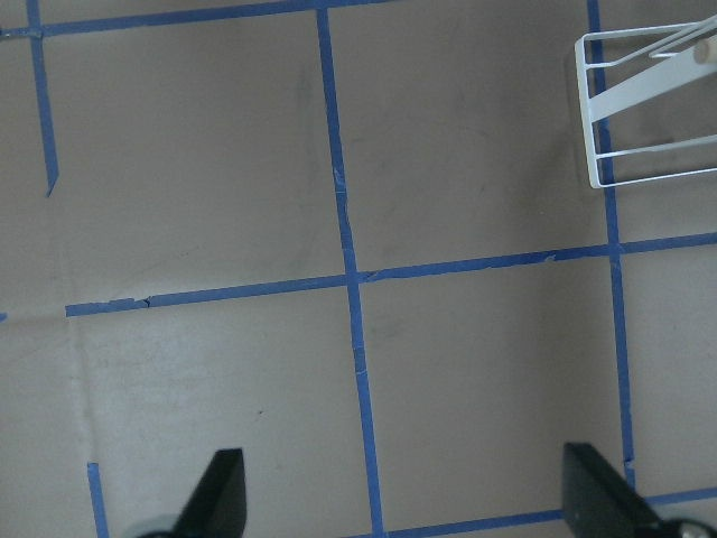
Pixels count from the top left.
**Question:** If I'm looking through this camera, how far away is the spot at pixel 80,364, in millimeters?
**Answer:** roughly 455 mm

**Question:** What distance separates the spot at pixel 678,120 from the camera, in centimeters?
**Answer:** roughly 46.2 cm

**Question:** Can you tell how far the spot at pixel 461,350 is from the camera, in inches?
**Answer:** roughly 18.4 in

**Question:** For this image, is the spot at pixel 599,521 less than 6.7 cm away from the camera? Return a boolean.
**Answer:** false

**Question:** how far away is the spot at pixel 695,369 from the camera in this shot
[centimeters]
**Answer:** roughly 47.8 cm

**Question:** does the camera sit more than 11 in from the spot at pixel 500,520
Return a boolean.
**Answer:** true

